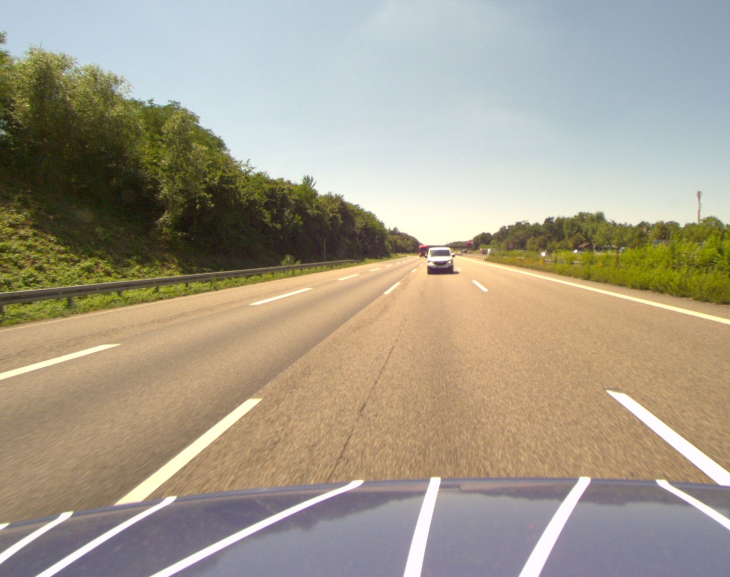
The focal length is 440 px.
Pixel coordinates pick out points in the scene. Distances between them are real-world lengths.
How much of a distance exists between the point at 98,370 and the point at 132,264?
678 inches

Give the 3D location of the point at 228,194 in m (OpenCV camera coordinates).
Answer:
(-8.91, -6.47, 31.48)

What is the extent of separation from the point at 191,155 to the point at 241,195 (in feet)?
20.5

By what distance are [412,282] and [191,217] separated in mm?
16428

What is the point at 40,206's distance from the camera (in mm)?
23911

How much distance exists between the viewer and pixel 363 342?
8.36m

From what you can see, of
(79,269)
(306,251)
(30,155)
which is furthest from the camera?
(306,251)

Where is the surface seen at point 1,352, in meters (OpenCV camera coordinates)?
(-6.43, 1.11, 9.31)

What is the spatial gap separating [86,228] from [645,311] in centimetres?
2489

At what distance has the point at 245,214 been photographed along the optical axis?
1441 inches

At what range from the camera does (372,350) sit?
25.2 feet

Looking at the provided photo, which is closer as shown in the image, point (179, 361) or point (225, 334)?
point (179, 361)

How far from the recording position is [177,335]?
10.2m

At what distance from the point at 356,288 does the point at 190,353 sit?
1282 cm

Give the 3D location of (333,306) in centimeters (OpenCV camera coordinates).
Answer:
(-85, 53, 1409)

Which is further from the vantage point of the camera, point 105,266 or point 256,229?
point 256,229

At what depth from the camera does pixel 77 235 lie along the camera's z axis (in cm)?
2254

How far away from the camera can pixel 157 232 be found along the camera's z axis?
28.0 metres

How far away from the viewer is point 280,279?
2865 cm

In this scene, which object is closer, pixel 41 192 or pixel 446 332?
pixel 446 332

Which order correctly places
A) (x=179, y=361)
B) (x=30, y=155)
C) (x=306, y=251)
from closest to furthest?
(x=179, y=361) → (x=30, y=155) → (x=306, y=251)

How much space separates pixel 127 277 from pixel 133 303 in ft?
21.1

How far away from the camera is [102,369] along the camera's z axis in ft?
24.5
